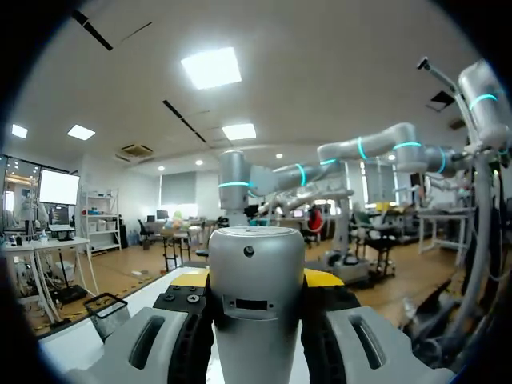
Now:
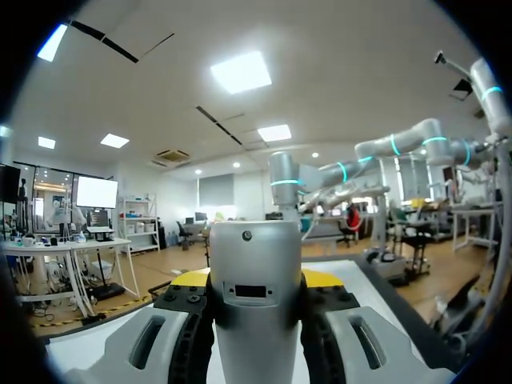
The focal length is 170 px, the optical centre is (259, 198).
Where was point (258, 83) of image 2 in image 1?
[227, 80]
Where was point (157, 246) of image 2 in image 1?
[118, 245]
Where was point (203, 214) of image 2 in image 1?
[164, 212]
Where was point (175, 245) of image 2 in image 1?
[136, 244]
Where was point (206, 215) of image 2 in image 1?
[167, 213]
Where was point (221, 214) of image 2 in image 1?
[181, 212]
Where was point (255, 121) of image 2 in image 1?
[220, 118]
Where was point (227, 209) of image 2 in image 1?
[188, 207]
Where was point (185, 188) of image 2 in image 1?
[147, 185]
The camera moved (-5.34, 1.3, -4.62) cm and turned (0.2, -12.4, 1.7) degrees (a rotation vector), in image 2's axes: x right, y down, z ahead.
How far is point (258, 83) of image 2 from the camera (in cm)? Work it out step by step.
In image 1: (227, 80)
Lens distortion: too large to triangulate
Depth ~ 179.7 cm
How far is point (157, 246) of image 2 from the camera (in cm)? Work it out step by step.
In image 1: (118, 245)
Lens distortion: too large to triangulate
Depth ~ 409.6 cm
